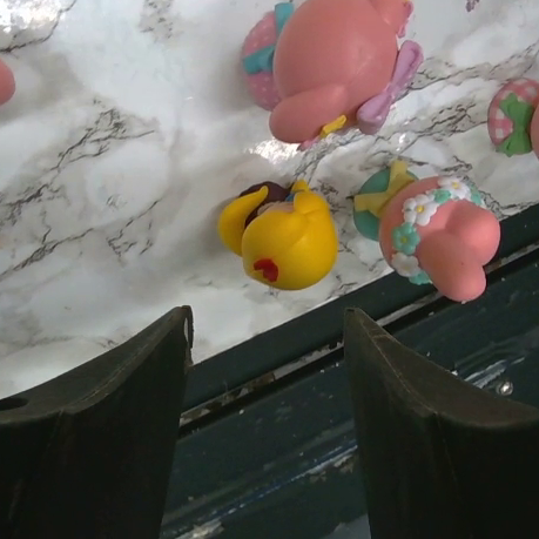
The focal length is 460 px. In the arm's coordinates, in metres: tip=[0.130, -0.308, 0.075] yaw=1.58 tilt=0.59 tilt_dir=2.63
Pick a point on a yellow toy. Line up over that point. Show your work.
Yellow toy: at (278, 228)
Spot straight below the gripper: (226, 256)
Offset right in the image ≈ 0.007 m
Offset up in the image ≈ 0.027 m
Image right, in the arm's axes = (cos(yaw), sin(yaw)) = (cos(1.58), sin(1.58)) = (-0.009, 1.000)
Image up, in the arm's axes = (-sin(yaw), cos(yaw)) = (-1.000, -0.009)
Move = offset right × image right + offset up × image up = 0.007 × (-0.009, 1.000) + 0.027 × (-1.000, -0.009) = (-0.027, 0.007) m
New position = tip + move = (0.130, -0.308) + (-0.027, 0.007) = (0.103, -0.301) m
Distance to move = √((-0.027)² + 0.007²) = 0.028 m
Lined up already (within 0.02 m)? 0.028 ≥ 0.02, so no
